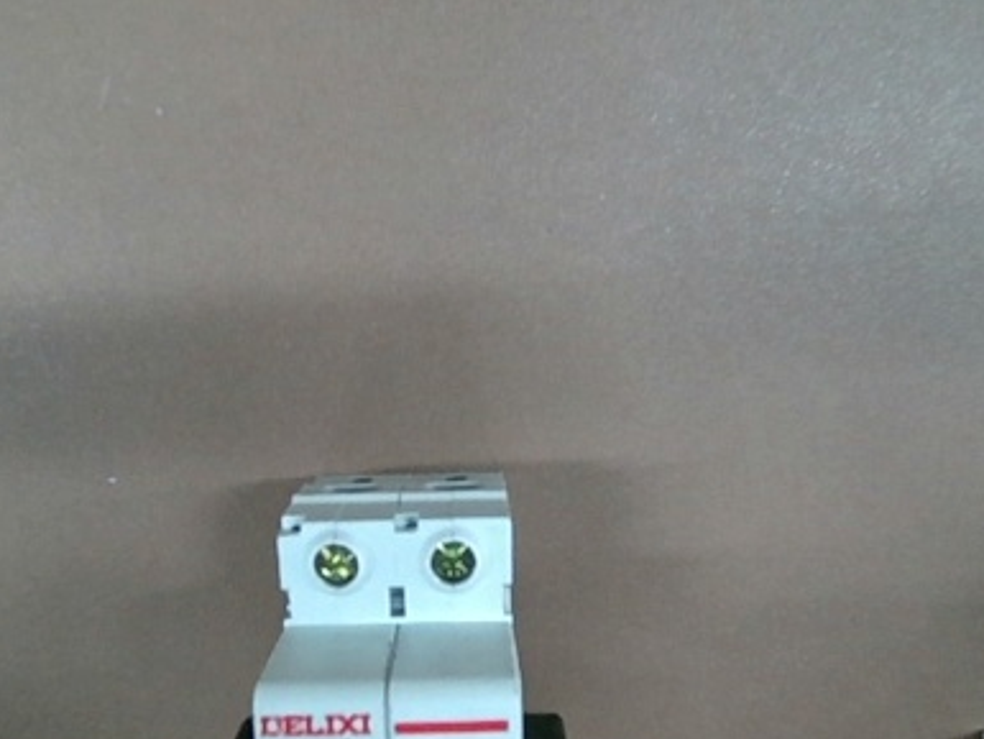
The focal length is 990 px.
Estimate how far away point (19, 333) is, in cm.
18.5
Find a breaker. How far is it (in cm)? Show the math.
Pixel: (389, 696)
Edges: (256, 719), (519, 707)
Size in pixels = sqrt((519 - 256)**2 + (719 - 707)**2) = 263 px
Real size ~ 3.5 cm
Distance from the camera = focal length * real size / size in pixels = 990 * 3.5 / 263 = 13.2 cm
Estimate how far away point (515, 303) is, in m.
0.183
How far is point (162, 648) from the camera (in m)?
0.194
